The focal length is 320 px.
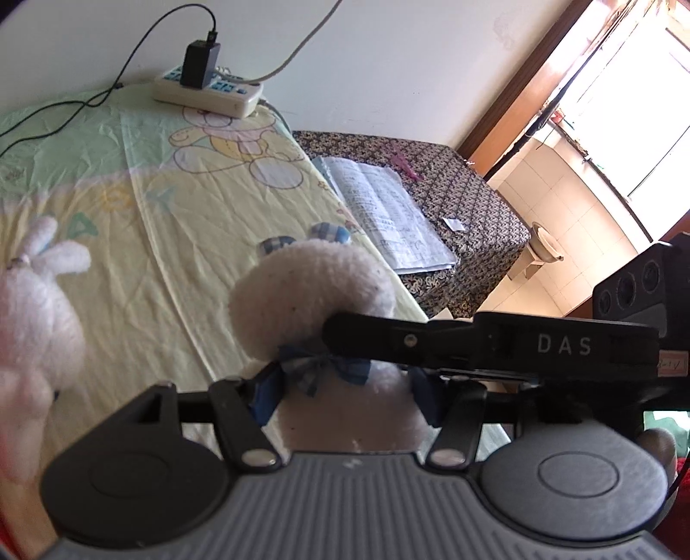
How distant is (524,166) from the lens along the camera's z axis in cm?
205.8

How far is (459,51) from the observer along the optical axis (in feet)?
2.248

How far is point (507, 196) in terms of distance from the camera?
2.244 metres

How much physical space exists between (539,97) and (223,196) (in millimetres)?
1323

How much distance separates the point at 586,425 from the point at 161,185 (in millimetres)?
359

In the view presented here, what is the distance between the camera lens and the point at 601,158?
4.999 ft

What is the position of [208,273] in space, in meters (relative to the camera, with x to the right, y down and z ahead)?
(-0.121, -0.011, 0.244)

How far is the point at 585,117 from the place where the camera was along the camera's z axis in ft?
4.810

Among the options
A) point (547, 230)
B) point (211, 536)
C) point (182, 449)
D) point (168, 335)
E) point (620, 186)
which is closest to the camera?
point (211, 536)

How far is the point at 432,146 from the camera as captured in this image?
39.89 inches

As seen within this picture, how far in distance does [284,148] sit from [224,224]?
0.556ft

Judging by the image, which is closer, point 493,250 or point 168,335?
point 168,335

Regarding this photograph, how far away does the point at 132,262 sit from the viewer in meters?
0.215

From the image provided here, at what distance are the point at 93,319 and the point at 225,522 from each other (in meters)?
0.217

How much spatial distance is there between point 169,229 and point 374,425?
0.788ft

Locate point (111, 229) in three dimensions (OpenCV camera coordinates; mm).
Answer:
(-214, -50, 219)

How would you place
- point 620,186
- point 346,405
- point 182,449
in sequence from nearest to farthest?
point 182,449 → point 346,405 → point 620,186

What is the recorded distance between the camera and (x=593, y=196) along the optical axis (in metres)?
1.707

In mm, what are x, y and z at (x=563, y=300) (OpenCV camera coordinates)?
(1567, 101, 2055)

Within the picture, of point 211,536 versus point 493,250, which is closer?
point 211,536

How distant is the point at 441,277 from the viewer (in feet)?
1.972

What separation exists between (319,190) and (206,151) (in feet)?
0.484

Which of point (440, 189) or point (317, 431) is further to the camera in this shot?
point (440, 189)
